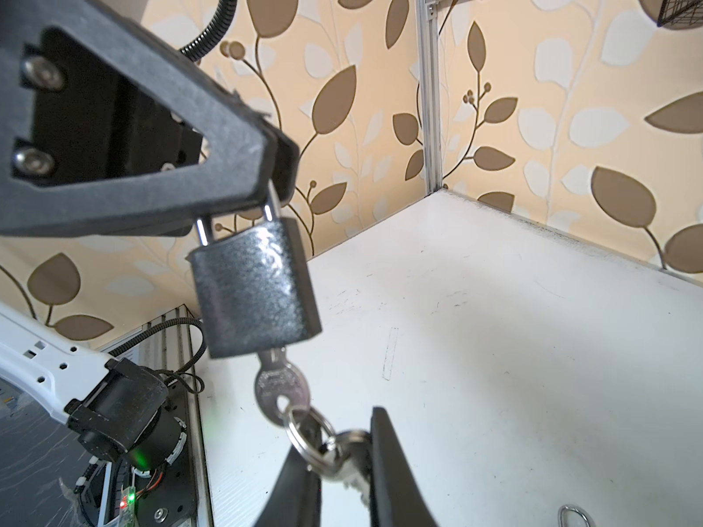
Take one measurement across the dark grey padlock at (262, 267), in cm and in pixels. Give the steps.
Actual span ≈ 2.9 cm
Edges: (195, 283), (304, 258)
Apparent span = √((304 - 195)² + (283 - 258)²) = 112 px
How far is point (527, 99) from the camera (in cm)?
56.6
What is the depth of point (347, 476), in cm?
7.0
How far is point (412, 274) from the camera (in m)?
0.587
